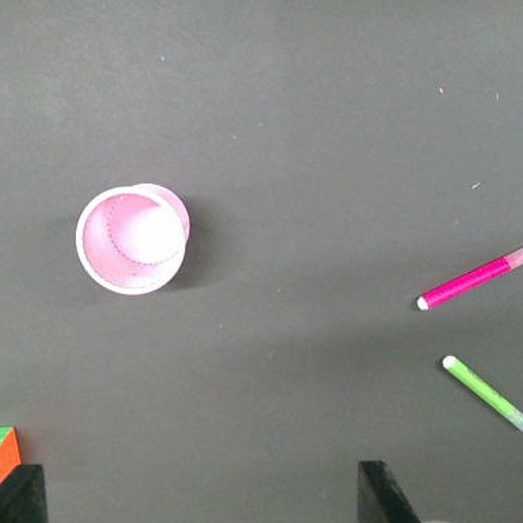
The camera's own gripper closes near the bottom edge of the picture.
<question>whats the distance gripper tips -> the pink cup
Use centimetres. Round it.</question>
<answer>About 40 centimeters.</answer>
